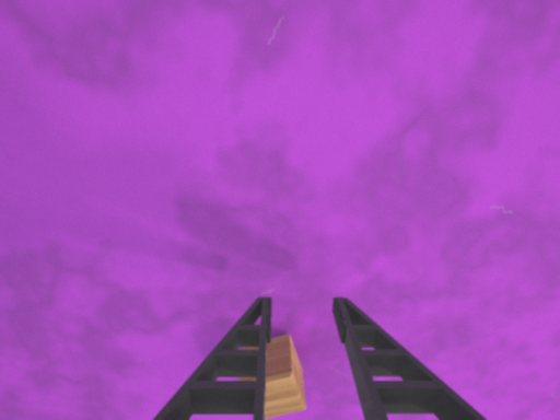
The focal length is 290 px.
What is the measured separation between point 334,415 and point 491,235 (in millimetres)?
114

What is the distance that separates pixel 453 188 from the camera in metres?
0.106

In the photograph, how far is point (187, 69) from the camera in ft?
0.298

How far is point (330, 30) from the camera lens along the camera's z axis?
8.8cm

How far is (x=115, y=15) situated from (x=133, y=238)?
7.4 centimetres

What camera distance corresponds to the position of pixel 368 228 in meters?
0.111

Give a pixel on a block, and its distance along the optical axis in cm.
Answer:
(282,378), 10.8 cm

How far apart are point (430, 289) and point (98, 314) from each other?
0.141 metres

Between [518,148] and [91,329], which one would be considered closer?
[518,148]

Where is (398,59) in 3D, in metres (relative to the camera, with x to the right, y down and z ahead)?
(0.038, -0.048, 0.091)

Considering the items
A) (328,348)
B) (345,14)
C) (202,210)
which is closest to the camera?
(345,14)

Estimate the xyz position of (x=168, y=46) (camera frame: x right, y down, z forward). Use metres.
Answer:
(-0.034, -0.050, 0.089)

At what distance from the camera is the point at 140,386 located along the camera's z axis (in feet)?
0.449

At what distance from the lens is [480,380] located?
140 mm

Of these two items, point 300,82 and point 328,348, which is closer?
point 300,82

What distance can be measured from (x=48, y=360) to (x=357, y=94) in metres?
0.172

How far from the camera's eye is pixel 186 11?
0.085 meters

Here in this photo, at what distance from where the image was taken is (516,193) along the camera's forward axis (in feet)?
0.351
